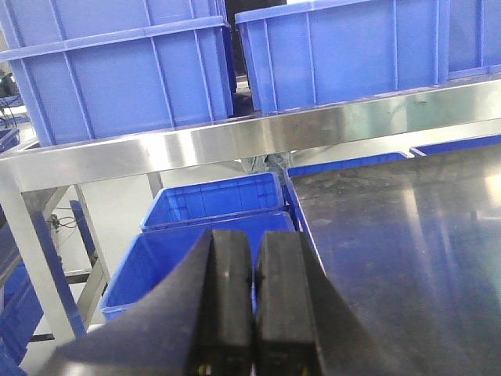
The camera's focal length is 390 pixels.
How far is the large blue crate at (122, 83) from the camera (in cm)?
60.6
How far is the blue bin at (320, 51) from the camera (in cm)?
61.2
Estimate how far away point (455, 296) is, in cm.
31.7
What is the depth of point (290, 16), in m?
0.598
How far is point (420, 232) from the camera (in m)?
0.416
